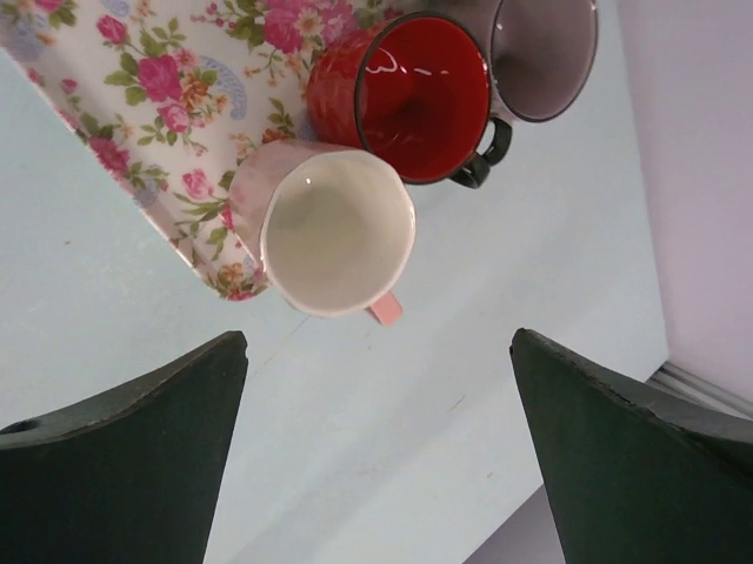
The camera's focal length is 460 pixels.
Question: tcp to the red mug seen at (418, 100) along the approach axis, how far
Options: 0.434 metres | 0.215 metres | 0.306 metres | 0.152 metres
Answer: 0.215 metres

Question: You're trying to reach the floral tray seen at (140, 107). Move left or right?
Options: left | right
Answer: left

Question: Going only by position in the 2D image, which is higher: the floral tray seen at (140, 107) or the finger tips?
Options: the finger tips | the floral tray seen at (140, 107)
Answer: the floral tray seen at (140, 107)

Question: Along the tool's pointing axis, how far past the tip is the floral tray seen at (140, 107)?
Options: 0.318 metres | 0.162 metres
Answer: 0.162 metres

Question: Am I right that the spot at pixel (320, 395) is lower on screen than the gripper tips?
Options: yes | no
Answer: yes

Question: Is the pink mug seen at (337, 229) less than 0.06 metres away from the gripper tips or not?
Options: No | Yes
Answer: No

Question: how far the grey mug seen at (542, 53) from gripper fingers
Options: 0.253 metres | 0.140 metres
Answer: 0.253 metres

